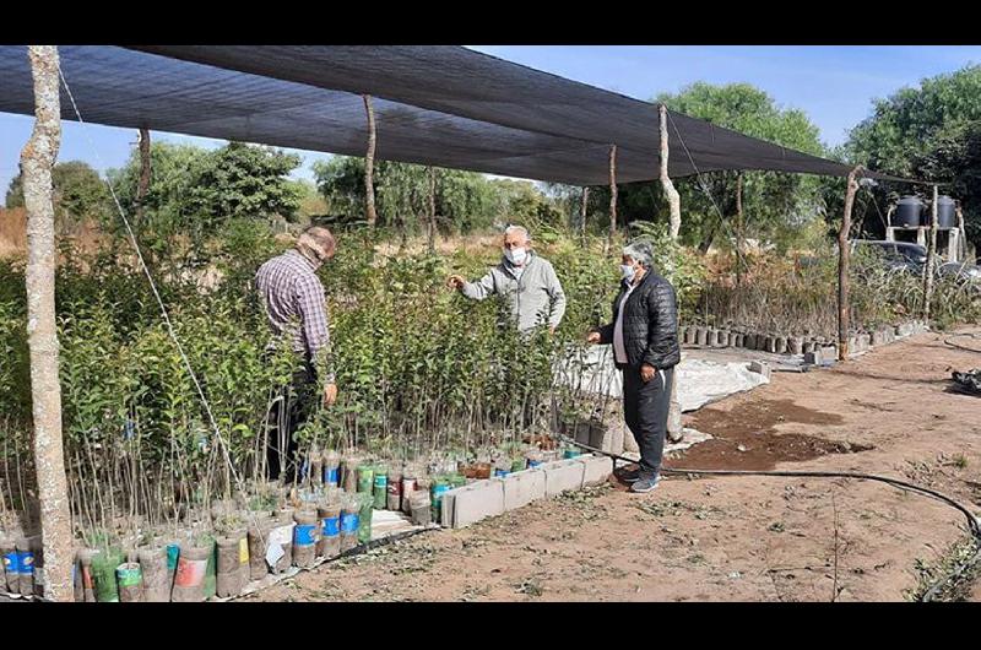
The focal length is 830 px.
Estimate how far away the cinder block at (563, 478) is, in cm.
465.6
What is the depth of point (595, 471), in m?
4.910
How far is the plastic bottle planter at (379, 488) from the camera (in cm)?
419.9
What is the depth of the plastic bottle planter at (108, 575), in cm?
296.1
